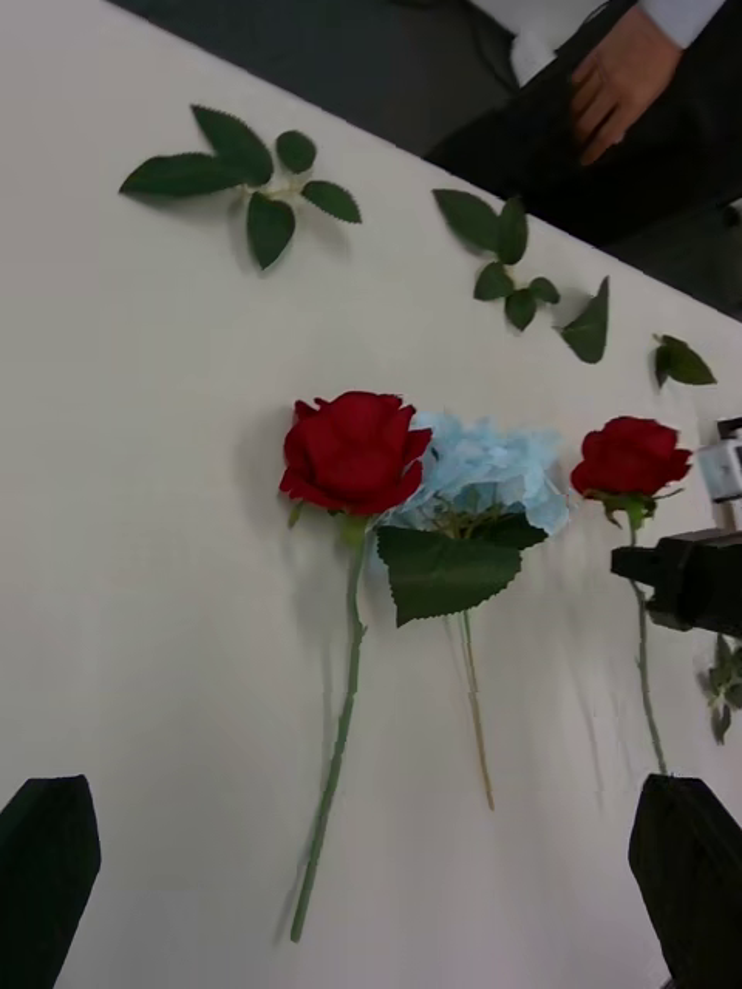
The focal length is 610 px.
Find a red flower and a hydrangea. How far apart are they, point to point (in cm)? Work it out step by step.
Red flower: at (351, 452), depth: about 34.0 cm
Hydrangea: at (479, 465), depth: about 36.8 cm
Difference in the image plane: about 7.7 cm
Depth difference = 36.8 - 34.0 = 2.8 cm
Total distance = sqrt(difference in the image plane^2 + depth difference^2) = sqrt(7.7^2 + 2.8^2) = 8.2 cm
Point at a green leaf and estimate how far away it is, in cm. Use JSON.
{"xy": [421, 575], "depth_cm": 34.7}
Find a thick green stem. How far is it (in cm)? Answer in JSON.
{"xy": [356, 634], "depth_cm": 38.6}
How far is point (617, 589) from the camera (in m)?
0.587
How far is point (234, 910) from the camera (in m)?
0.310
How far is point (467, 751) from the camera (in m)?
0.428
